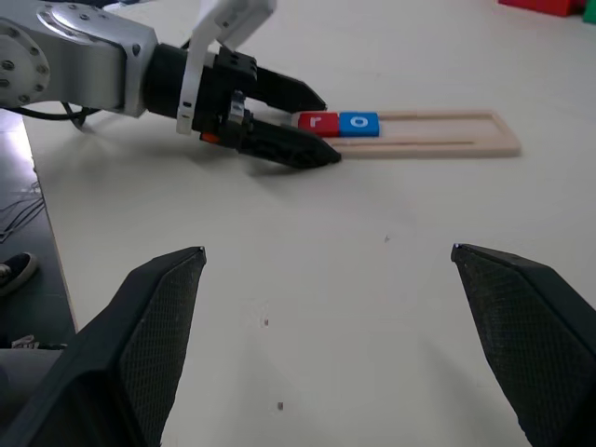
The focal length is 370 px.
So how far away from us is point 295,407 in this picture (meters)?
Point 295,407 lies at roughly 0.157 m from the camera.
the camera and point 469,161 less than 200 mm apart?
No.
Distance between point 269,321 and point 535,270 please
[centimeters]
The direct distance between point 269,321 and point 535,270 works out to 13.6 cm.
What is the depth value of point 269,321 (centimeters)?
Along the camera's viewing axis, point 269,321 is 18.9 cm out.
